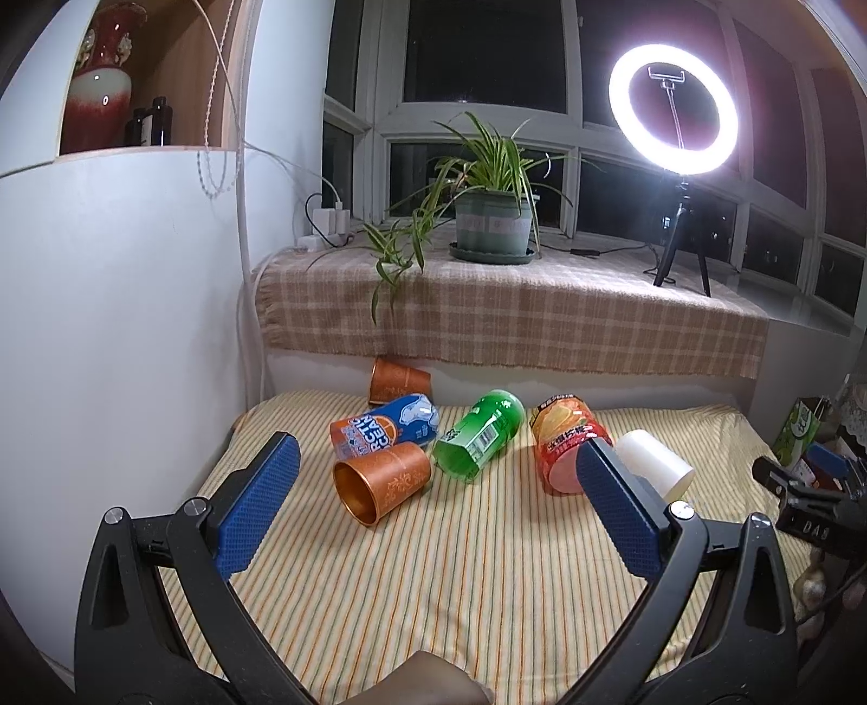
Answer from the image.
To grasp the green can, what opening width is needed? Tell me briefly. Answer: In reality, the green can is 5.4 cm wide.
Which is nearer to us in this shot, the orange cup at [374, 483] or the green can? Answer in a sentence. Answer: For the orange cup at [374, 483] versus the green can, closer to the camera is the orange cup.
